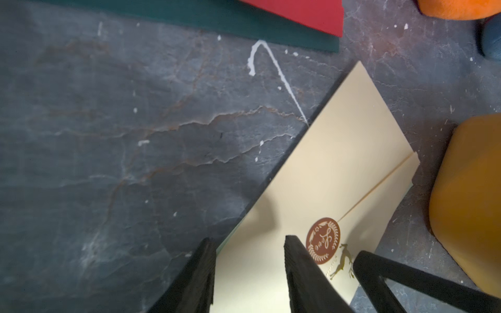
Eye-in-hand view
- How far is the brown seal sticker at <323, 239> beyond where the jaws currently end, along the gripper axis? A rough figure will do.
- 2 centimeters
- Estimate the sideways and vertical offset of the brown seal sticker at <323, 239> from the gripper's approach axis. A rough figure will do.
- 5 centimeters right / 2 centimeters down
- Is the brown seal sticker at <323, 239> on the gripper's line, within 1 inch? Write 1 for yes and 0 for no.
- 0
